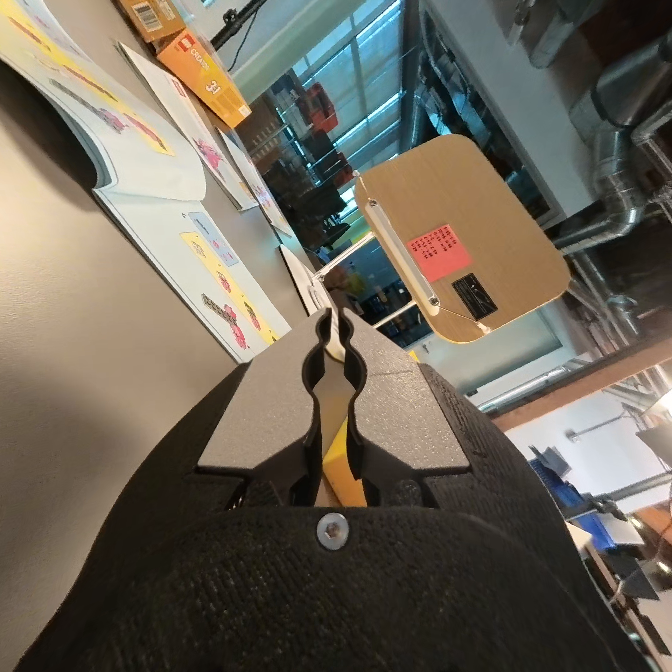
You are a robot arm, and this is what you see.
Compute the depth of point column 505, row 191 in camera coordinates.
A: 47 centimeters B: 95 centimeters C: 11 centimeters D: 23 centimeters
A
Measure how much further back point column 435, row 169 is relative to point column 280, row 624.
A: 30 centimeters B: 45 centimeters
B
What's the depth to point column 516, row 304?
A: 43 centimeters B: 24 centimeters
A
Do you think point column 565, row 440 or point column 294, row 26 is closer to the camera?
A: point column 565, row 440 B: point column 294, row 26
B
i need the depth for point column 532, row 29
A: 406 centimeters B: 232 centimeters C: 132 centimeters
B
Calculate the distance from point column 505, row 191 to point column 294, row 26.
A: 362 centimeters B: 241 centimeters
A
